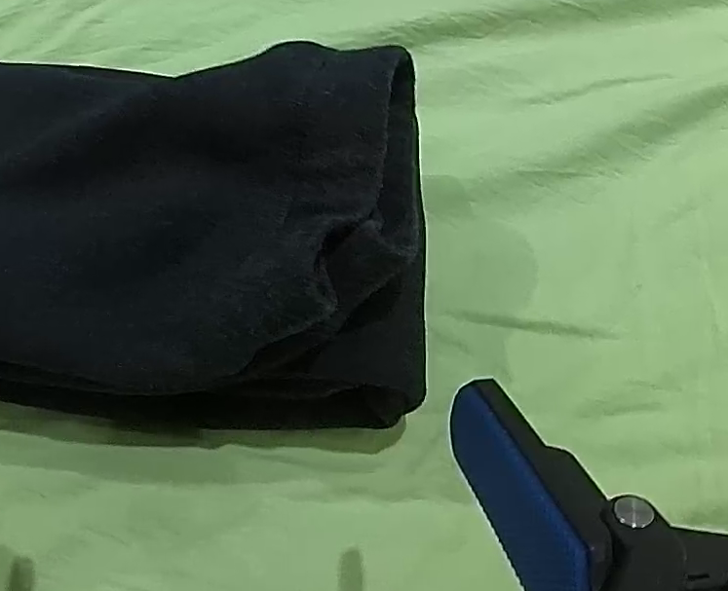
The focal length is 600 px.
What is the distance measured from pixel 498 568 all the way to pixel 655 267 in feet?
0.444

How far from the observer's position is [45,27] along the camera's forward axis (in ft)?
1.048

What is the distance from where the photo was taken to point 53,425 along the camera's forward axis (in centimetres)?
20.9

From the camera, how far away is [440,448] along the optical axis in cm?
20.7

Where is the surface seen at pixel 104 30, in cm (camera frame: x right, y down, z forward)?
(-15.1, -15.9, 31.0)

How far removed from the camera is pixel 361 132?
192 millimetres

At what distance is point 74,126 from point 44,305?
0.075 m

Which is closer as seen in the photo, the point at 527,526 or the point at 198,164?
the point at 527,526

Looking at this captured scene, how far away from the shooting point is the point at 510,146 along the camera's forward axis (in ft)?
0.870

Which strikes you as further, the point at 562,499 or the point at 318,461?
the point at 318,461

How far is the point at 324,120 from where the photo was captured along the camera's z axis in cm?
19.4

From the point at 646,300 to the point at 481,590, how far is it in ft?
0.420

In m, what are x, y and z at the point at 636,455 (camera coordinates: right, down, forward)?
(0.103, 0.060, 0.201)

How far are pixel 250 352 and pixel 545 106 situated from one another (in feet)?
0.626

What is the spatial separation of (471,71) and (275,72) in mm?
124

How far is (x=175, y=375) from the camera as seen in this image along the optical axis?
0.176 m

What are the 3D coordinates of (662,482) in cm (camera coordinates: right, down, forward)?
(11.3, 7.0, 19.5)

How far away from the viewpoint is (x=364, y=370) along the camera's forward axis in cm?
18.5

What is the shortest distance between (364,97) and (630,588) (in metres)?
0.169

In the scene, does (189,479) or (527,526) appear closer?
(527,526)

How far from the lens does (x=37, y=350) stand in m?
0.174
